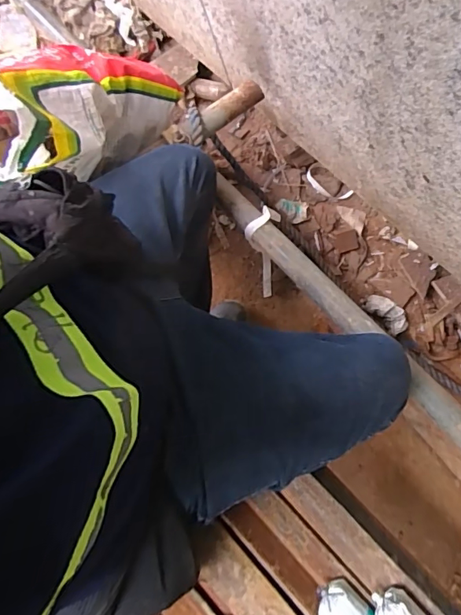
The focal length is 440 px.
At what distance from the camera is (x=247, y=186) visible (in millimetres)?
1066

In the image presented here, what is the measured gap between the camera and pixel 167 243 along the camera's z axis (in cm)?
67.1

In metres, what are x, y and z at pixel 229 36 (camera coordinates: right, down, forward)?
(-0.002, -0.630, 0.938)

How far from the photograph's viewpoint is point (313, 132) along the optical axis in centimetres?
95.7

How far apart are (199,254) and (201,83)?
0.744m

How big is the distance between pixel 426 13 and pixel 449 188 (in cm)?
32.0

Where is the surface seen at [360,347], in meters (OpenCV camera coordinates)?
(0.186, 0.052, 0.601)

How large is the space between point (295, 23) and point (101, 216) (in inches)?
19.82

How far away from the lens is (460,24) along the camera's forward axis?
0.397 m

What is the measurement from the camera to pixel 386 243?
106.5 cm

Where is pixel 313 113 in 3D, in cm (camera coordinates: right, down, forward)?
(18.4, -42.9, 88.3)

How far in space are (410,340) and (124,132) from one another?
29.58 inches

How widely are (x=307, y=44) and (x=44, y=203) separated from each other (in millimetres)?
532

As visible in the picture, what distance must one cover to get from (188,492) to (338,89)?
2.153ft

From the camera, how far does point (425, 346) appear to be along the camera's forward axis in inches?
38.04

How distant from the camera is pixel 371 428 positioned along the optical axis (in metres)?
0.595

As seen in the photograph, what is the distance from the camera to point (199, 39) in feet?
3.642

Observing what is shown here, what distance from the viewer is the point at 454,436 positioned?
64.5 centimetres
